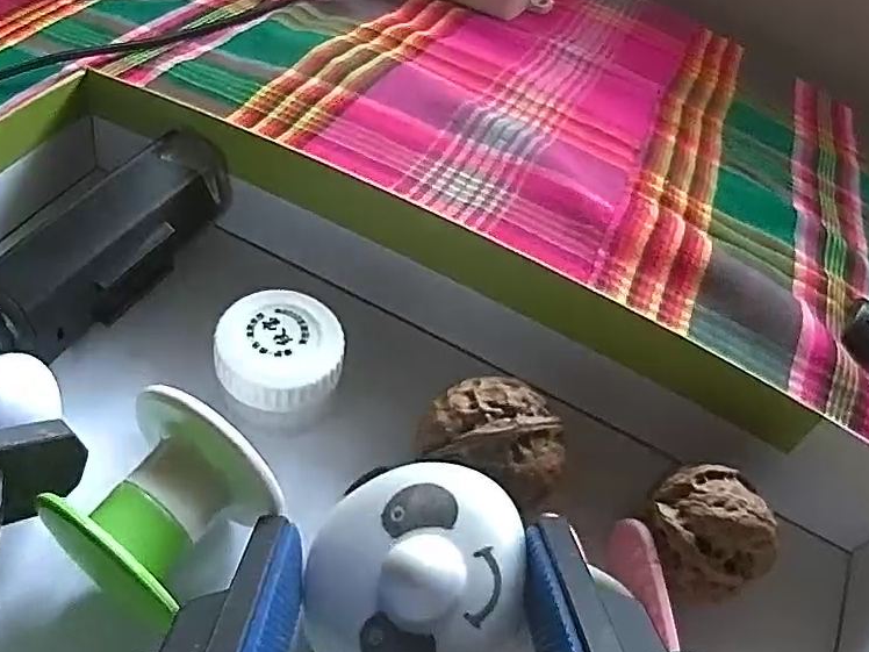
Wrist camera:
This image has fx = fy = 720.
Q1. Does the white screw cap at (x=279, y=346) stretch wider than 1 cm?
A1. yes

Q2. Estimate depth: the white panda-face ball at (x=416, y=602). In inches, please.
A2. Close to 4.0 in.

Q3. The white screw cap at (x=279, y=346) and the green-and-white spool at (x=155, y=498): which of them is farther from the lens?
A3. The white screw cap, it's more distant.

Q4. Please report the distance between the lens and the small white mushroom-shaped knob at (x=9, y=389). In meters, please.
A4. Around 0.119 m.

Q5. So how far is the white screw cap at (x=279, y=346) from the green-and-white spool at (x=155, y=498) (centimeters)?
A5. I get 4.1 cm.

